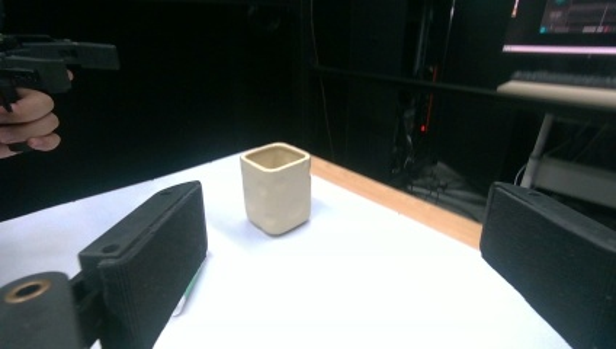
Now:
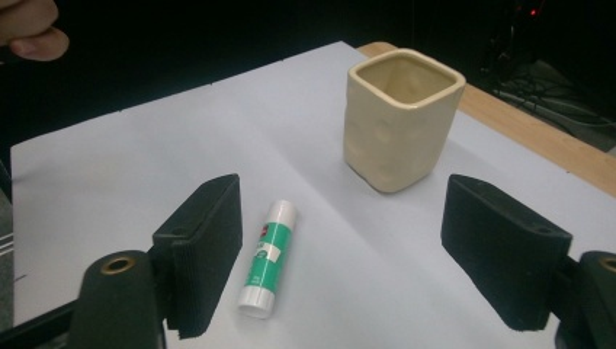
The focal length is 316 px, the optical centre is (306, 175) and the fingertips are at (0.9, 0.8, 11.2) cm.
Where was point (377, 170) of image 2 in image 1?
[264, 218]
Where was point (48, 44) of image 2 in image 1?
[49, 140]
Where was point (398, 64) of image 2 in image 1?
[277, 152]
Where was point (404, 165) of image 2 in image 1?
[280, 211]
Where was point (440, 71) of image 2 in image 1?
[297, 153]
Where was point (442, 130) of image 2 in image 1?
[303, 187]
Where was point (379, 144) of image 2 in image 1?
[261, 198]
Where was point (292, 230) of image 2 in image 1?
[203, 261]
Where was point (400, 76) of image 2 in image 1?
[279, 159]
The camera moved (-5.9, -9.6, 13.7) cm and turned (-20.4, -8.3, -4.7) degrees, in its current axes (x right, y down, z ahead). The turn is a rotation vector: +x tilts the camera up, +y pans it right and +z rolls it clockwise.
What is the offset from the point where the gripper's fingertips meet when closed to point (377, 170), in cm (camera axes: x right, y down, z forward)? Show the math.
Match in image 1: (264, 218)
Lens distortion: small
With the camera's turn undone = (264, 218) rotated by (20.4, 8.3, 4.7) degrees = (311, 102)
Disparity in y = 102 - 170 = -68 px
Pixels from centre = 102 - 175 = -73 px
Depth = (focal length * move down - pixels from centre * move ahead) / disparity = (316 * (-9.6) - (-73) * 13.7) / (-68) = (-3033.6 - (-1000.1)) / (-68) = -2033.5 / (-68) = 29.9 cm
Right of the camera = (x - centre x) * depth / focal length = (377 - 306) * 29.9 / 316 = 6.7 cm
Down from the camera = (y - centre y) * depth / focal length = (170 - 175) * 29.9 / 316 = -0.5 cm
Offset = (right, down, depth) - fingertips = (6.7, -0.5, 29.9) - (0.9, 0.8, 11.2) = (5.8, -1.3, 18.7) cm
If I closed now, would that point be between the fingertips? no
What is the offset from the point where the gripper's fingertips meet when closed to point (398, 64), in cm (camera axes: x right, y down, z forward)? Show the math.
Match in image 1: (277, 152)
Lens distortion: small
With the camera's turn undone = (277, 152) rotated by (20.4, 8.3, 4.7) degrees = (330, 30)
Disparity in x = 330 - 398 = -68 px
Pixels from centre = 330 - 306 = 24 px
Depth = (focal length * move right - pixels from centre * move ahead) / disparity = (316 * (-5.9) - 24 * 13.7) / (-68) = (-1864.4 - 328.8) / (-68) = -2193.2 / (-68) = 32.3 cm
Right of the camera = (x - centre x) * depth / focal length = (398 - 306) * 32.3 / 316 = 9.4 cm
Down from the camera = (y - centre y) * depth / focal length = (64 - 175) * 32.3 / 316 = -11.3 cm
Offset = (right, down, depth) - fingertips = (9.4, -11.3, 32.3) - (0.9, 0.8, 11.2) = (8.5, -12.1, 21.1) cm
If I closed now, would that point be between the fingertips? no
